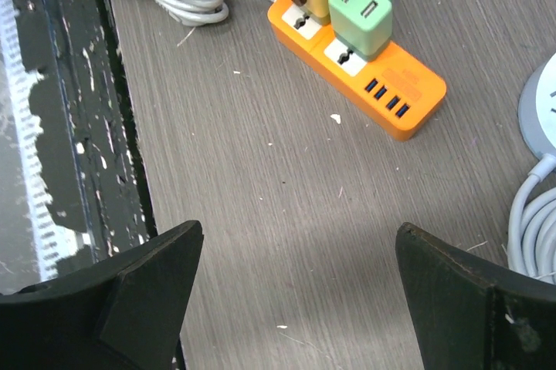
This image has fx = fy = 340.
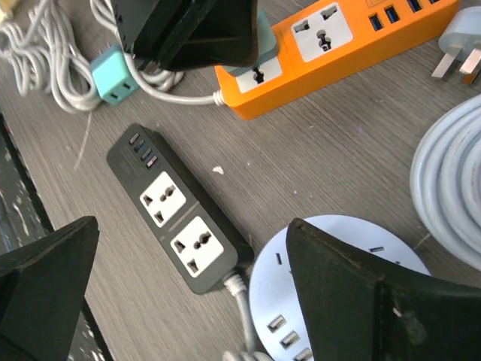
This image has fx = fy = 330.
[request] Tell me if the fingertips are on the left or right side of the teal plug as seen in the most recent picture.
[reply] right
